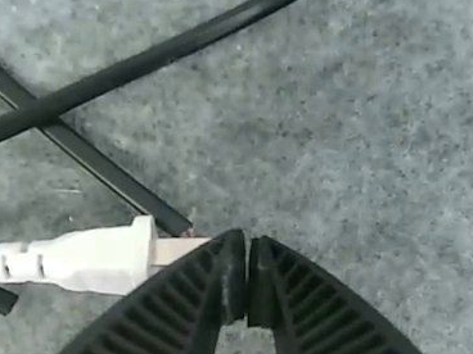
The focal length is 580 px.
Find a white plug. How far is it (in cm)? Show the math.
Position in the image: (107, 261)
Edge pixels: (85, 231), (96, 292)
Span in the image = √((96 − 85)² + (292 − 231)²) = 62 px
True span ≈ 1.4 cm
Depth = focal length × true span / span in the image = 580 × 1.4 / 62 = 13.1 cm
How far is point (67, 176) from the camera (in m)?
0.141
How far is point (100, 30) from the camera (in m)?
0.141
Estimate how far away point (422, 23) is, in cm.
14.6
